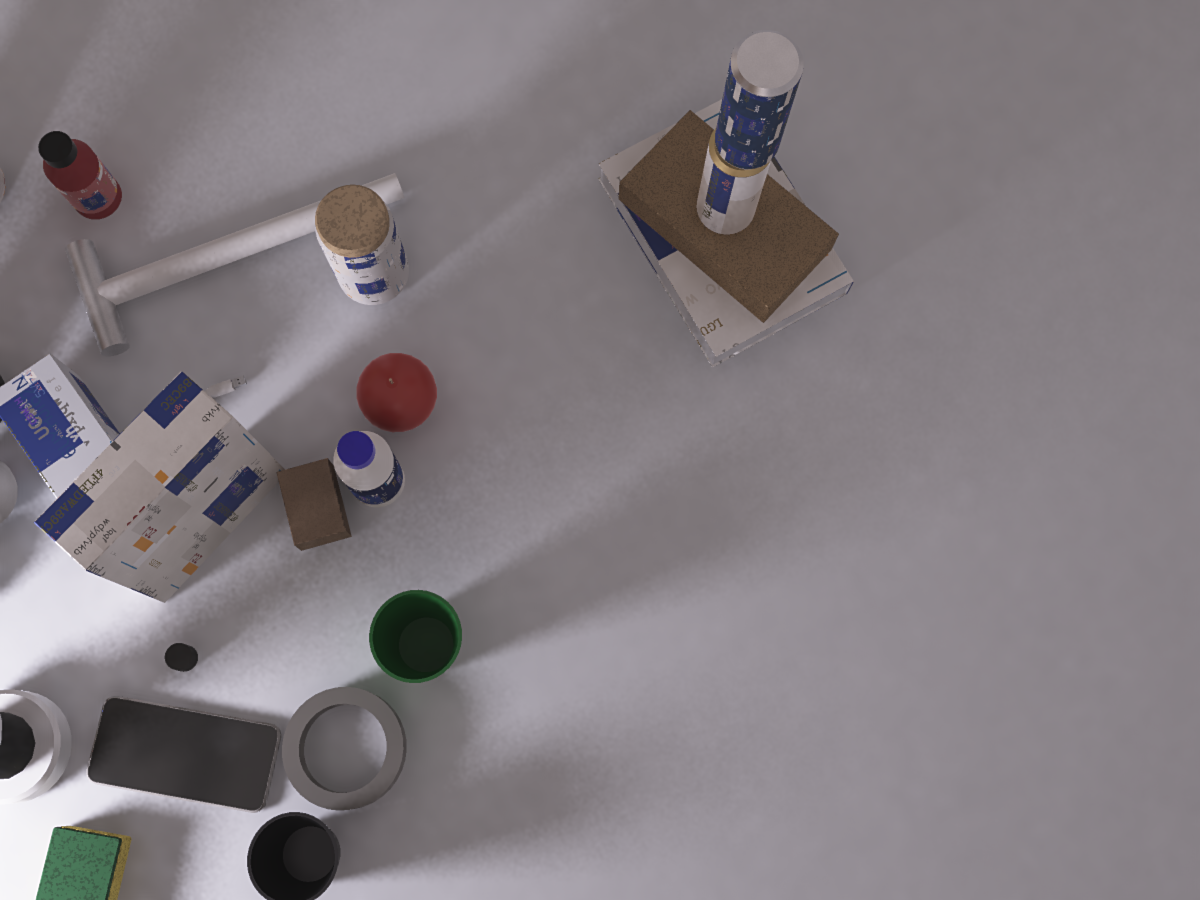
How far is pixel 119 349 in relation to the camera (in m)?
1.311

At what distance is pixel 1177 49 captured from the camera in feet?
4.609

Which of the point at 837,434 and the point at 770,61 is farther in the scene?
the point at 837,434

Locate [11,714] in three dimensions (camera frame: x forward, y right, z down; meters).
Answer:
(1.204, -0.504, 0.226)

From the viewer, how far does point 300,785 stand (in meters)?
1.211

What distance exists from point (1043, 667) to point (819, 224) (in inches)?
17.61

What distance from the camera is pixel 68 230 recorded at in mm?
1347

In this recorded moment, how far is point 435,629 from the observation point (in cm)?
126.3

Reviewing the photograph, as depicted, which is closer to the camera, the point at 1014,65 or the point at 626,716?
the point at 626,716

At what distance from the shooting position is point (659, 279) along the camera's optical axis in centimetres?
134.3

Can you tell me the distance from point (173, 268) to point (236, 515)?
24.5 cm

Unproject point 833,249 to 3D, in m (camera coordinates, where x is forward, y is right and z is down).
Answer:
(1.316, 0.218, -0.187)

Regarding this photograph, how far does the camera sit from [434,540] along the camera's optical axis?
1285 mm

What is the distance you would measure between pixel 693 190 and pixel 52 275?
612 millimetres

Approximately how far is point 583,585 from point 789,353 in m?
0.293

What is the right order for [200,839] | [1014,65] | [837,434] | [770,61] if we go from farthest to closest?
[1014,65] > [837,434] > [200,839] > [770,61]

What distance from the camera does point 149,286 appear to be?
1.315 meters
